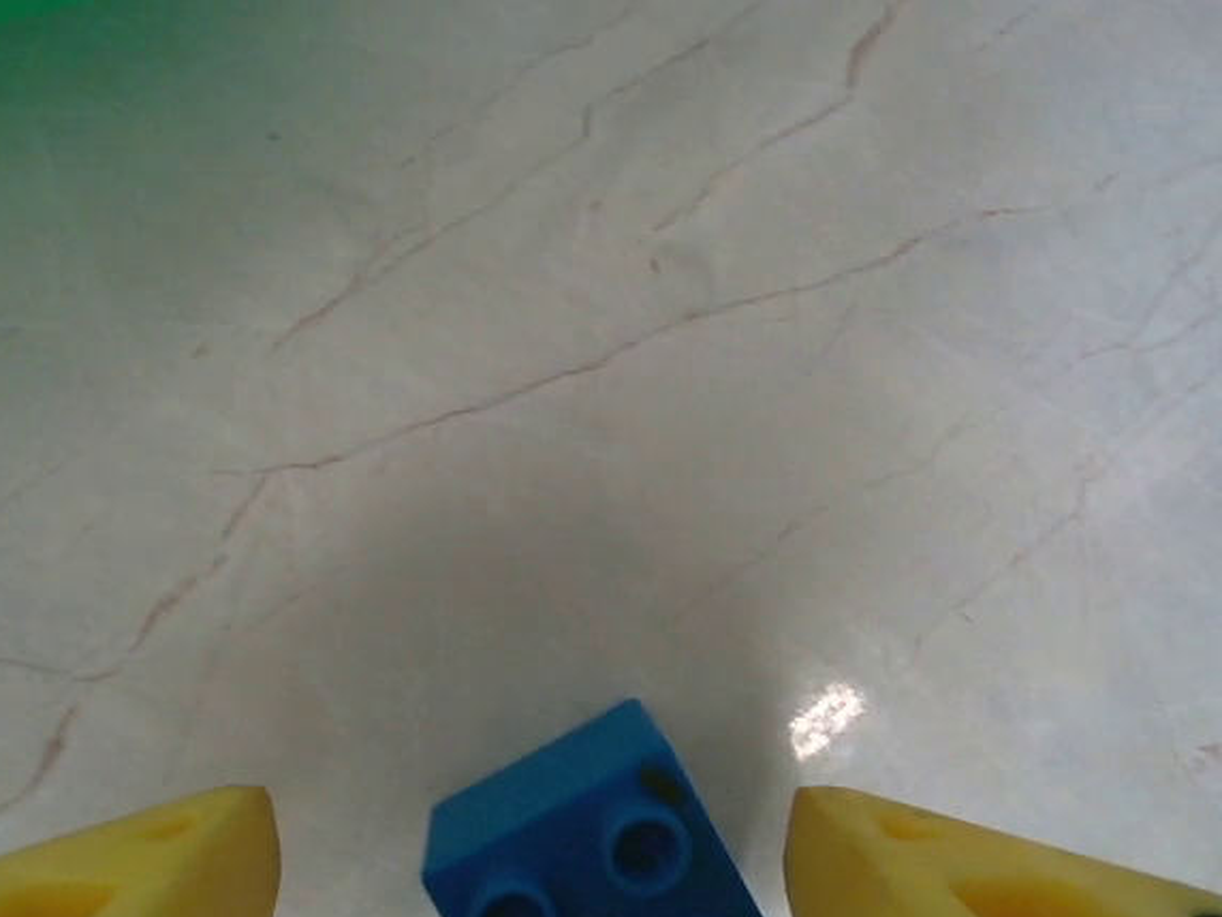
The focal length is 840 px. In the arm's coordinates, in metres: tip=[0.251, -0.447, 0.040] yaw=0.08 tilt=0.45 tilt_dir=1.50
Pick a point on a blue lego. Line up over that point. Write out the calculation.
Blue lego: at (584, 881)
Where the gripper would land: (533, 833)
Error right in the picture ≈ 0.006 m
Error up in the picture ≈ -0.004 m
Picture right, in the arm's axes = (cos(yaw), sin(yaw)) = (cos(0.08), sin(0.08)) = (0.997, 0.080)
Picture up, in the arm's axes = (-sin(yaw), cos(yaw)) = (-0.080, 0.997)
Move = error right × picture right + error up × picture up = 0.006 × (0.997, 0.080) + (-0.004) × (-0.080, 0.997) = (0.006, -0.004) m
New position = tip + move = (0.251, -0.447) + (0.006, -0.004) = (0.257, -0.451) m
Length of the move = √(0.006² + (-0.004)²) = 0.007 m
Lined up already (within 0.02 m)? 0.007 < 0.02, so yes
